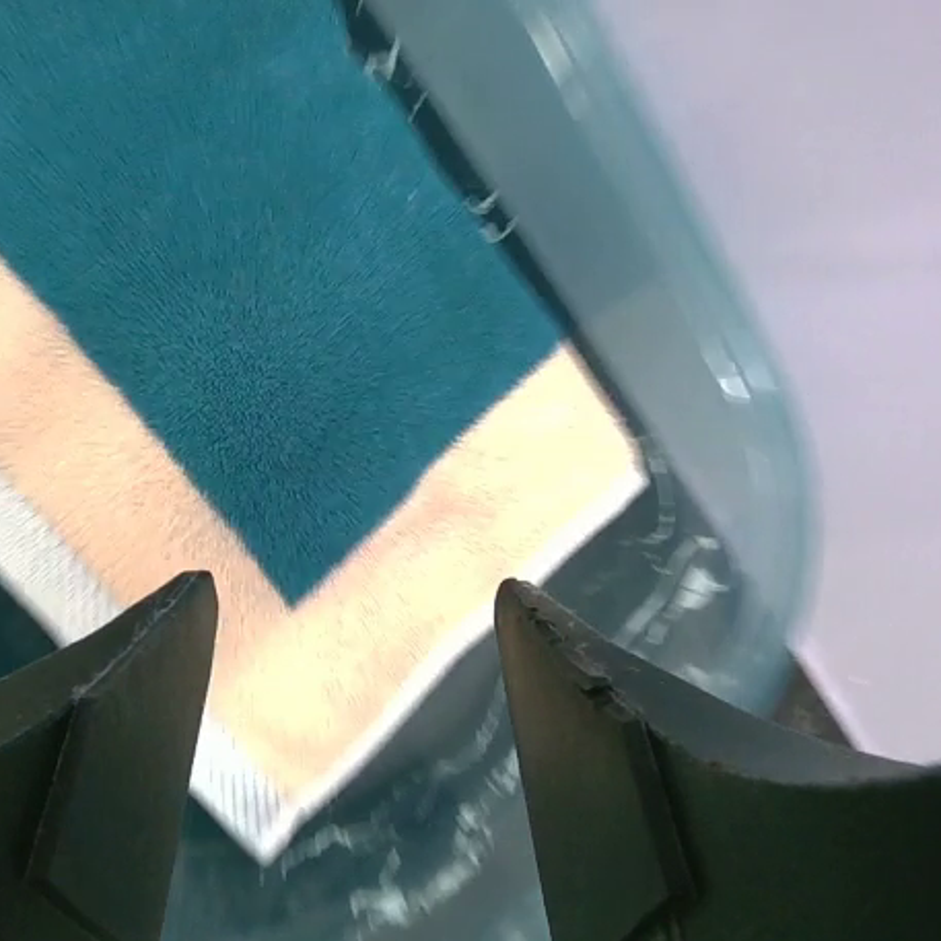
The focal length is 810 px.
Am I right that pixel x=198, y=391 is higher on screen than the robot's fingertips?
Yes

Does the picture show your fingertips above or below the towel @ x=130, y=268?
Below

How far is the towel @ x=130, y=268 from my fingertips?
About 5 in

